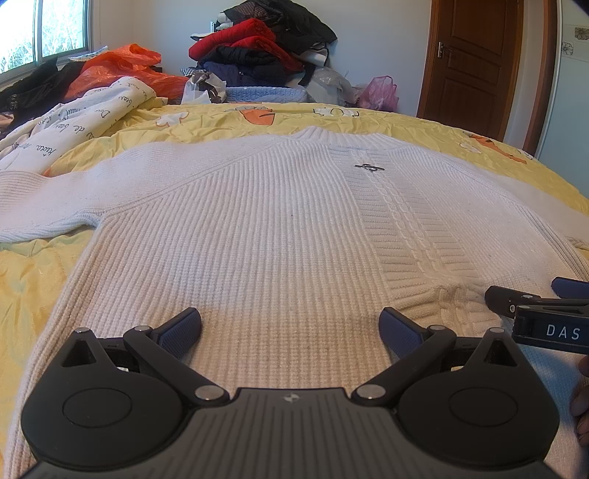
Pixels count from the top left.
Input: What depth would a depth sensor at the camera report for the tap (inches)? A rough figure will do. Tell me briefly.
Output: This image doesn't seem to have a tap in it.
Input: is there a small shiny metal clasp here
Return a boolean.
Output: true
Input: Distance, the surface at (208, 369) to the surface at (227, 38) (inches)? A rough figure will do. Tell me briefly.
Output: The real-world distance between the surface at (208, 369) and the surface at (227, 38) is approximately 67 inches.
